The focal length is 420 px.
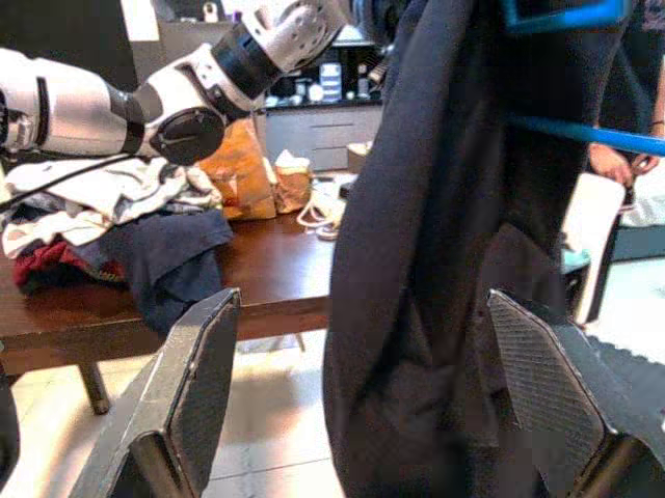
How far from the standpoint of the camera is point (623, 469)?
0.208 feet

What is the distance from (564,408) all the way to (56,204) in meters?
0.721

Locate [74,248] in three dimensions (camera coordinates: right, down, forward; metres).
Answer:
(-0.376, 0.007, 0.603)

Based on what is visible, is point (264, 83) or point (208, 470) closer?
point (208, 470)

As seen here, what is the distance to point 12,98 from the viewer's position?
27.8 centimetres

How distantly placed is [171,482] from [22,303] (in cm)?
72.4

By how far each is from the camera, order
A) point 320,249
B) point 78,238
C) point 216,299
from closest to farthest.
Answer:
point 216,299, point 78,238, point 320,249

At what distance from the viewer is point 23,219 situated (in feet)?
2.040

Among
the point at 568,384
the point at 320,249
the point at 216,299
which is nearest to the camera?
the point at 568,384

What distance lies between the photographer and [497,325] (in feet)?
0.338

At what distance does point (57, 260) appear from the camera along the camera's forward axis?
635 millimetres

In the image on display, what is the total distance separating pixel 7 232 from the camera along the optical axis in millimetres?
607

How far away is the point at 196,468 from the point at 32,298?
0.731 metres

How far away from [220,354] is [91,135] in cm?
30.5

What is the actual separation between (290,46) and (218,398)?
12.80 inches

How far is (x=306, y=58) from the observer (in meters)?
0.360

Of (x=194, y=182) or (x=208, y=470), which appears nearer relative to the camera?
(x=208, y=470)

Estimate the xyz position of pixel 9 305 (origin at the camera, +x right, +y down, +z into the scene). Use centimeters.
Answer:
(-49.7, 9.5, 63.7)

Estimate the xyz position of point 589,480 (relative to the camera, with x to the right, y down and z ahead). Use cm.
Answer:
(4.4, 4.1, 7.1)

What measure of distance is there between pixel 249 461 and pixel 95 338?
2.436 ft

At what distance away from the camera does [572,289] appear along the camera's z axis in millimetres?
929

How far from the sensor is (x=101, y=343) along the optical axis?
0.601 m
